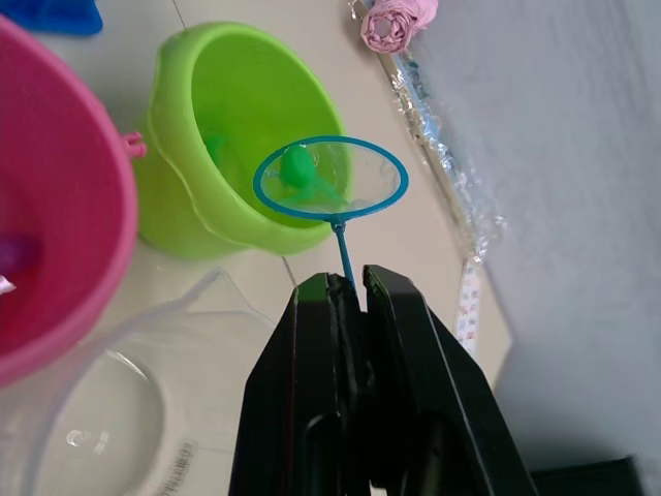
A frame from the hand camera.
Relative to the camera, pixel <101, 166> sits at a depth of 157 millimetres.
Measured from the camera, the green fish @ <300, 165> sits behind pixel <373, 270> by 104 millimetres.
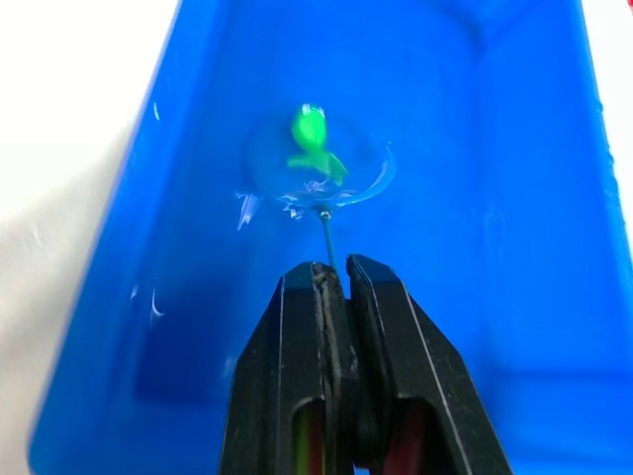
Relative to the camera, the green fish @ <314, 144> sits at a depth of 184 millimetres.
